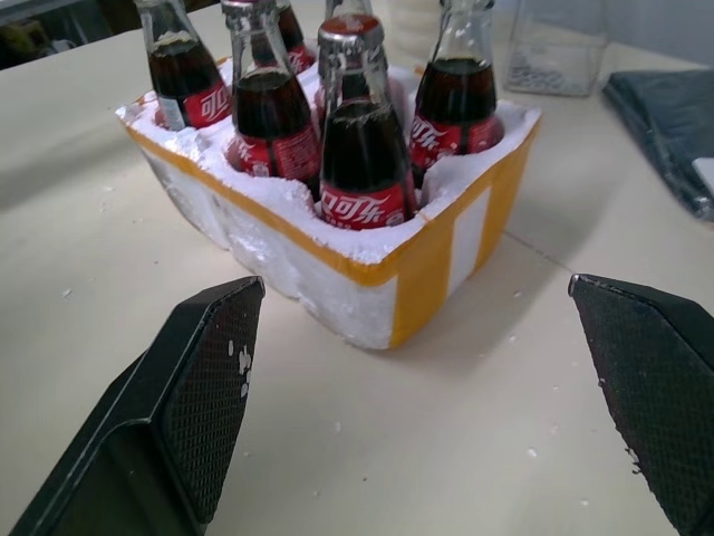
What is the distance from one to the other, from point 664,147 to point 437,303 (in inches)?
11.22

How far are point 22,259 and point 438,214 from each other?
37.4 centimetres

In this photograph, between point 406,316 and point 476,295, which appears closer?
point 406,316

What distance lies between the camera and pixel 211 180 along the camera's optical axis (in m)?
0.268

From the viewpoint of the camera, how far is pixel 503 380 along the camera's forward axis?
27.4 centimetres

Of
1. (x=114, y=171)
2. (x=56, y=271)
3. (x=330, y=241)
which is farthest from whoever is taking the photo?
(x=114, y=171)

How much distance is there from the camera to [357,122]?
0.202m

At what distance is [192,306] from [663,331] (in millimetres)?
79

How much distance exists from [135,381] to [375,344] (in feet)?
0.695

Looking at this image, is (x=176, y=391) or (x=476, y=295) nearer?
(x=176, y=391)

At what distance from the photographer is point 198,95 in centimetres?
29.9

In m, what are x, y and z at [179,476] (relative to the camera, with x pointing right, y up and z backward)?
(-0.024, -0.029, -0.061)

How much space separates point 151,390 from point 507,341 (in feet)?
0.879

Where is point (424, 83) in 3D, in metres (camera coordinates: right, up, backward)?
(0.043, 0.107, -0.255)

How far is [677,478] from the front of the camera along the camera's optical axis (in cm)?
6.7

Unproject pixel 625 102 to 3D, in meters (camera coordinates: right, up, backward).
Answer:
(0.285, 0.171, -0.450)

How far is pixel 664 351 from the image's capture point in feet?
0.232

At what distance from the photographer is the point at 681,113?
41.8cm

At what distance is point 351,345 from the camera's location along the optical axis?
0.295 m

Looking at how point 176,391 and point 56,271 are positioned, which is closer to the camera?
point 176,391

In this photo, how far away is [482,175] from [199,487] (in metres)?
0.215

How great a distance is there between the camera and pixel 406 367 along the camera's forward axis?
28.4cm

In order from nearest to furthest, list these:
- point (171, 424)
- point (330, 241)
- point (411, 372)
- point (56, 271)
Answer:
1. point (171, 424)
2. point (330, 241)
3. point (411, 372)
4. point (56, 271)
